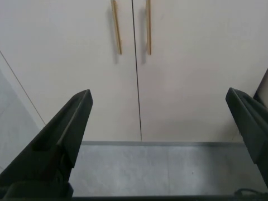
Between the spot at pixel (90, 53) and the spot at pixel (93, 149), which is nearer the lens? The spot at pixel (90, 53)
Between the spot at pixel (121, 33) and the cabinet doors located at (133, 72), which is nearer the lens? The spot at pixel (121, 33)
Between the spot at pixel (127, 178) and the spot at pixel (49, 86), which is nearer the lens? The spot at pixel (49, 86)
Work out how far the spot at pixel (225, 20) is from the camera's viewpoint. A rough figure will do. 45 cm
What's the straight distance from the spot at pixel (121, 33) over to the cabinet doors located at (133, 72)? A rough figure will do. 13 cm
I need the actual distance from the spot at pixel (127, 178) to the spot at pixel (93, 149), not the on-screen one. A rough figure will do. 25 cm
